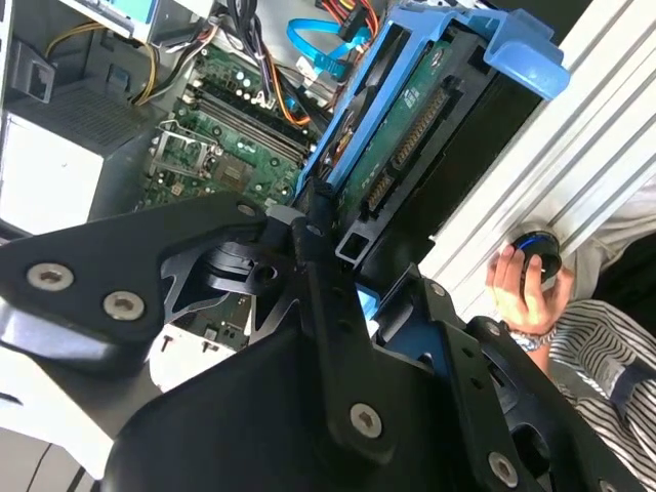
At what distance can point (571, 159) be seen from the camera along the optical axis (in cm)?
48.9

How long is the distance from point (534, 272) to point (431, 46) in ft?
1.442

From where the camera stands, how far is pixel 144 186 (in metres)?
0.508

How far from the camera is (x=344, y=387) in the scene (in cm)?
6.8

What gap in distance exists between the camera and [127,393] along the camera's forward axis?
0.210 feet

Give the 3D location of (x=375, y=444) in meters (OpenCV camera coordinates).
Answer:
(0.007, 0.030, 0.061)

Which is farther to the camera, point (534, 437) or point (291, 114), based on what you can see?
point (291, 114)

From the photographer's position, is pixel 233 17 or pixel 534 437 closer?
pixel 534 437

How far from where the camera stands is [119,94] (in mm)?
446

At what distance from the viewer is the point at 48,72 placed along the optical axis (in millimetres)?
313

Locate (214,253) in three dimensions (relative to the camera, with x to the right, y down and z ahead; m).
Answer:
(-0.028, 0.002, 0.102)

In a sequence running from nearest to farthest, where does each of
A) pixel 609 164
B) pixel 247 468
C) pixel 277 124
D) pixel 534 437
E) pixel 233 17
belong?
pixel 247 468, pixel 534 437, pixel 233 17, pixel 277 124, pixel 609 164

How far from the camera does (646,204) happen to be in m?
0.725

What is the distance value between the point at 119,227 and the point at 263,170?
421 mm

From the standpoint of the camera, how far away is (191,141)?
46.1 cm

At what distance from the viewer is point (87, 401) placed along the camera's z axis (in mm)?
60

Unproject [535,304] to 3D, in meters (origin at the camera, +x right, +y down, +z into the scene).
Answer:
(0.266, 0.077, 0.513)

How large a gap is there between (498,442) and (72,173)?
388 millimetres

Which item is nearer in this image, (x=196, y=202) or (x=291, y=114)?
(x=196, y=202)

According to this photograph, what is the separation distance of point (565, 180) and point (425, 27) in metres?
0.455

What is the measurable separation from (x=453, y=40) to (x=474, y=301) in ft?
1.790

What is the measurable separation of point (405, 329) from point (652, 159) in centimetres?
53.5

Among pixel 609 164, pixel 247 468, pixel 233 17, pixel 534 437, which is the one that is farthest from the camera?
pixel 609 164
